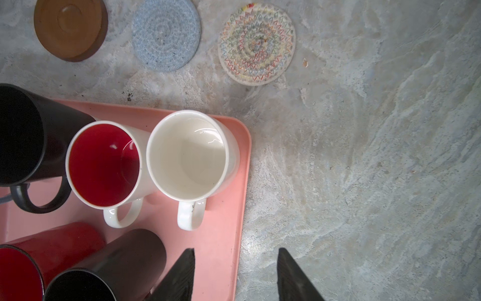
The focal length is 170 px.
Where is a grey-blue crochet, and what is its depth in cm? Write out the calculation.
Position in the image: (166, 25)
Opposite edges: (132, 35), (200, 35)
Span in the image = 200 − 132 = 68 px
Physical span ≈ 10.0 cm
Depth = focal length × physical span ÷ span in the image = 170 × 10.0 ÷ 68 = 25.0 cm
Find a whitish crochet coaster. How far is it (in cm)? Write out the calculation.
Position in the image: (258, 35)
Opposite edges: (223, 28), (290, 60)
Span in the image = √((290 − 223)² + (60 − 28)²) = 74 px
Physical span ≈ 10.4 cm
Depth = focal length × physical span ÷ span in the image = 170 × 10.4 ÷ 74 = 23.9 cm
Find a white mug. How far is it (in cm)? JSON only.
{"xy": [109, 178], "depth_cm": 22.3}
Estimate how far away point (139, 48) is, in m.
0.25
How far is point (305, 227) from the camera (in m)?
0.24
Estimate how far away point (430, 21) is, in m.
0.22
